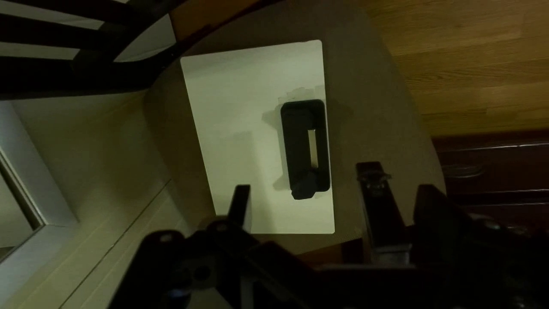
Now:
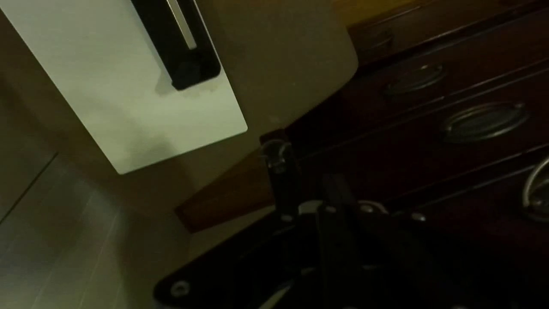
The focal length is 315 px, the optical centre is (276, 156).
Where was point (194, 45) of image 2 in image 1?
[316, 165]
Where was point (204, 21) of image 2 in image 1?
[330, 149]
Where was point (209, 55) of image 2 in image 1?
[325, 175]
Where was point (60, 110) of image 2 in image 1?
[198, 176]
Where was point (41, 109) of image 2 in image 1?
[185, 172]
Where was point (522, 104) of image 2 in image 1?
out of view
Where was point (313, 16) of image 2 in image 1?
[419, 166]
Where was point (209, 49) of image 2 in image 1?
[326, 171]
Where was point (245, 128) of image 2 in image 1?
[332, 232]
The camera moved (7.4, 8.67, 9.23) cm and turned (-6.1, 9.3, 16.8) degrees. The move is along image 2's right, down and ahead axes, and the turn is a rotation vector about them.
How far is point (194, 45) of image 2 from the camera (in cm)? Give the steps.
In image 1: (316, 165)
Lens distortion: small
With the camera's turn undone = (316, 165) rotated by (6.1, -9.3, -16.8) degrees = (261, 127)
Shift in y = 127 - 45 = 82 px
Pixels from centre = 127 - 156 = -29 px
Depth = (focal length * move down - pixels from centre * move ahead) / shift = (315 * 8.67 - (-29) * 9.23) / 82 = (2731.05 - (-267.67)) / 82 = 2998.72 / 82 = 36.6 cm
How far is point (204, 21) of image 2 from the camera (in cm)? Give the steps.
In image 1: (330, 149)
Lens distortion: small
With the camera's turn undone = (330, 149) rotated by (6.1, -9.3, -16.8) degrees = (270, 108)
Shift in y = 108 - 21 = 87 px
Pixels from centre = 108 - 156 = -48 px
Depth = (focal length * move down - pixels from centre * move ahead) / shift = (315 * 8.67 - (-48) * 9.23) / 87 = (2731.05 - (-443.04)) / 87 = 3174.09 / 87 = 36.5 cm
